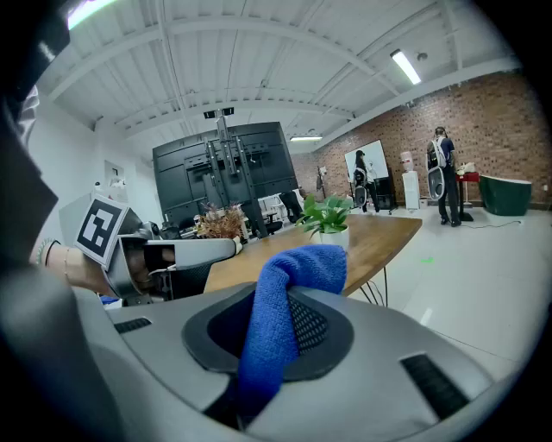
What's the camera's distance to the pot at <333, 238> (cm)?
37 centimetres
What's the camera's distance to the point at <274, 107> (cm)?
221 centimetres
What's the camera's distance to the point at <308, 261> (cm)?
10 centimetres
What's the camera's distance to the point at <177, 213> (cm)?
89 centimetres
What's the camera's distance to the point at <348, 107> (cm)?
254 centimetres
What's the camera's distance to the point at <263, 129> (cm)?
105 centimetres
